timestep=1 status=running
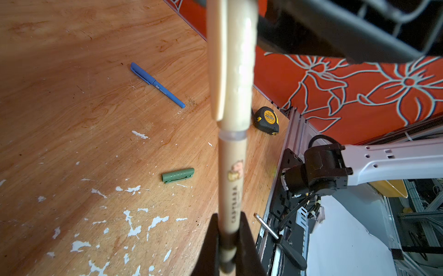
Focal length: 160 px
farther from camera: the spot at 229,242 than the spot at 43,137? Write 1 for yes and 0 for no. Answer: 0
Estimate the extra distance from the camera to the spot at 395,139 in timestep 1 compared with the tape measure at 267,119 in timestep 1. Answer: Approx. 2.7 inches.
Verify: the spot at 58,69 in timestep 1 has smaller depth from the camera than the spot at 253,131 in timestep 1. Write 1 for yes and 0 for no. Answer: 1
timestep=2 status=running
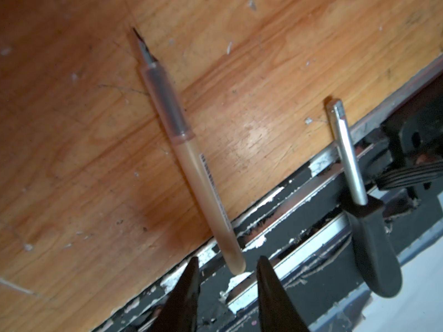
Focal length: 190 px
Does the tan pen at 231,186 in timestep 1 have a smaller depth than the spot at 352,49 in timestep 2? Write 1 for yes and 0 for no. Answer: 1
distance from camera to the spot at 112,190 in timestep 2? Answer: Approx. 3.6 inches.
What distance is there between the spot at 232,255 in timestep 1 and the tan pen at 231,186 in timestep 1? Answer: Approx. 1.6 inches.
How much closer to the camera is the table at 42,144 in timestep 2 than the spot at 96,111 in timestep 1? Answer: 7.3 inches.
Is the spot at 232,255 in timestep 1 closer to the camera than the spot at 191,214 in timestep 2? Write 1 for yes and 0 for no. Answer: 1
